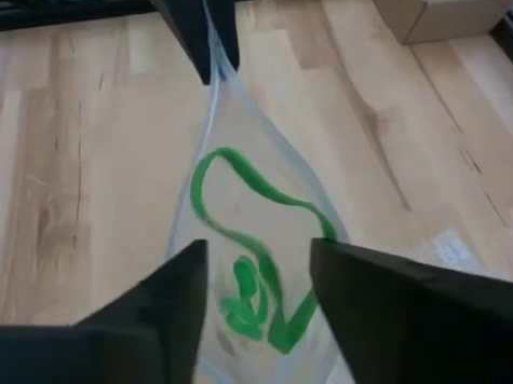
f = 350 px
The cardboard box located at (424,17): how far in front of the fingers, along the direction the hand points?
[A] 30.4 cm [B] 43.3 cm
[A]
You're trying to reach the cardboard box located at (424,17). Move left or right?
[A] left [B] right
[B]
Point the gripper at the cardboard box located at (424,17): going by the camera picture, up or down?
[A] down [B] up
[B]
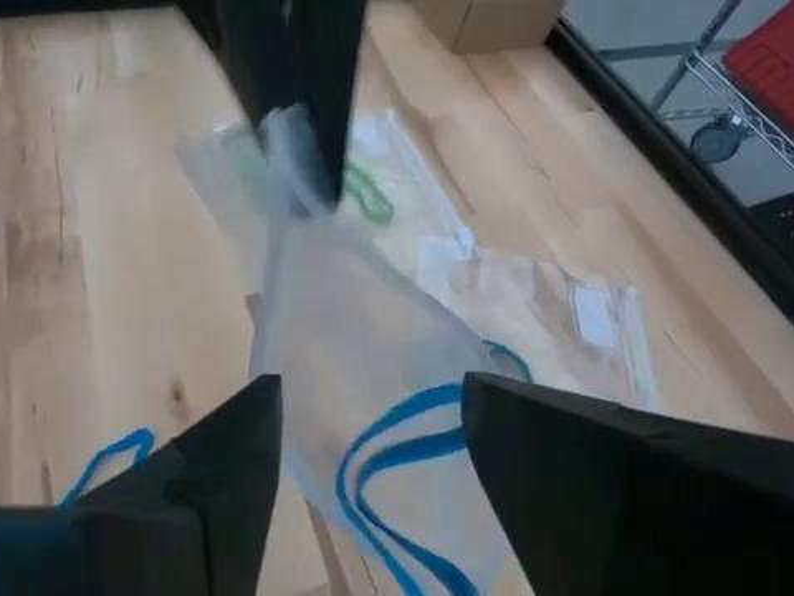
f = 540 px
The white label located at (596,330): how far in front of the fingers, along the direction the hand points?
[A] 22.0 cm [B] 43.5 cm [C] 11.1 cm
[A]
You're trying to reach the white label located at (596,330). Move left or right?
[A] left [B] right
[B]
